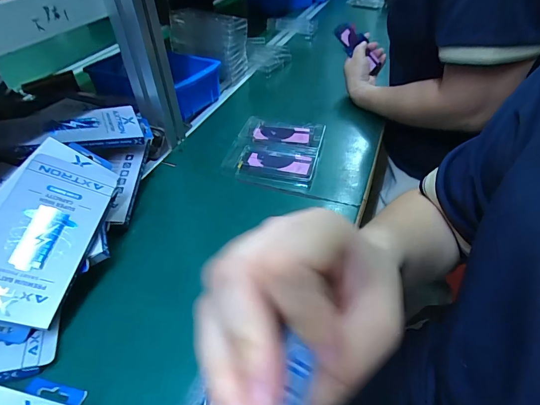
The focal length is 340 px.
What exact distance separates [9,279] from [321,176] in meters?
0.355

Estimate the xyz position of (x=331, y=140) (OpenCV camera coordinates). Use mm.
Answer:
(102, -100, 555)

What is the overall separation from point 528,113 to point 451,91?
240 millimetres

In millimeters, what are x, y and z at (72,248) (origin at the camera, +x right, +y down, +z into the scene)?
(-184, 44, 331)

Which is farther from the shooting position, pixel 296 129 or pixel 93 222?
pixel 296 129

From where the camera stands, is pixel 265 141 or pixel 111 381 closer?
pixel 111 381

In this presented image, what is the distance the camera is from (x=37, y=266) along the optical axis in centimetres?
31.4

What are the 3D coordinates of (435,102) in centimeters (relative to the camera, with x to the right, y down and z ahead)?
(22.5, -13.4, 45.0)

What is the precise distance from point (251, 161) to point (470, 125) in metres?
0.305

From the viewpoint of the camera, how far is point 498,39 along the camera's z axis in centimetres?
36.3

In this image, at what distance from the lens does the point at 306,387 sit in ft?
0.380

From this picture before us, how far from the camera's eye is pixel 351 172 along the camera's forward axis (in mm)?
487

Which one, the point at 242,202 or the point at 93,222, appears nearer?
the point at 93,222

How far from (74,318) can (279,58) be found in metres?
0.630

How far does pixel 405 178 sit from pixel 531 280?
447 mm

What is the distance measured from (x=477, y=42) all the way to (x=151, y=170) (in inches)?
17.33

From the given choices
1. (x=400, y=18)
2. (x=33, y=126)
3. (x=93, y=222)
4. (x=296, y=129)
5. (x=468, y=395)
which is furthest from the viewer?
(x=296, y=129)

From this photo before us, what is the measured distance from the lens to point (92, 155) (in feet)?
1.309

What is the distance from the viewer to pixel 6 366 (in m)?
0.281

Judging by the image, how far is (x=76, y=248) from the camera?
0.333 metres

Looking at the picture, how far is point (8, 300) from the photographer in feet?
0.972

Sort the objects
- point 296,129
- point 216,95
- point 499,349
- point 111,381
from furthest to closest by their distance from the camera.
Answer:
point 216,95
point 296,129
point 111,381
point 499,349

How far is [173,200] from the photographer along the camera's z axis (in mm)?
453
